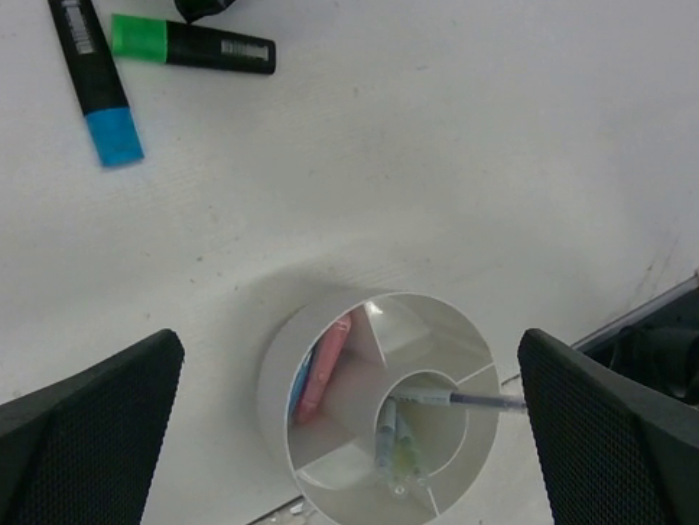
the point at (363,304) vs the point at (610,113) nearer	the point at (363,304)
the point at (358,210) camera range	17.0 inches
viewer distance to the point at (176,10)	14.4 inches
measured depth of the point at (149,162)	14.8 inches
distance from camera to the point at (478,425)	14.9 inches
